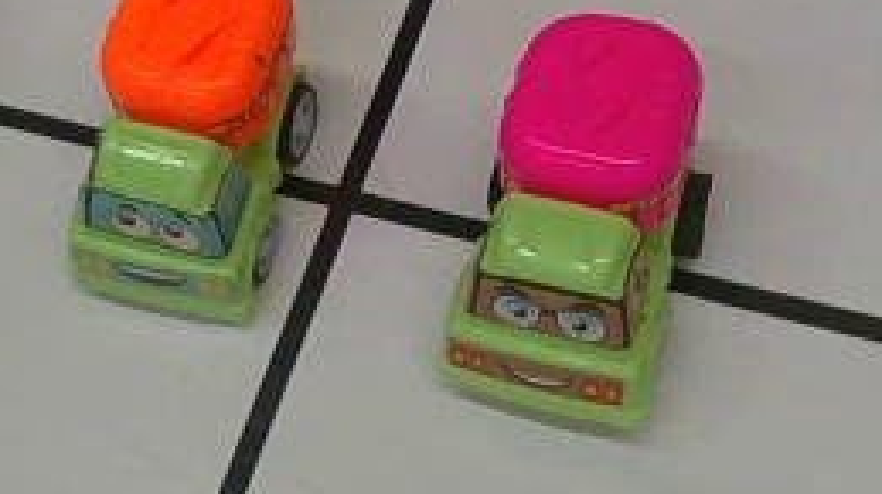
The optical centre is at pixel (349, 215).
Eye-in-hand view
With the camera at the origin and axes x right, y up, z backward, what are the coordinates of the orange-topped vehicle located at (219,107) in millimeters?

(-18, 15, -190)

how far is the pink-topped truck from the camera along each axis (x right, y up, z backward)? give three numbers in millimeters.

(28, -14, -177)

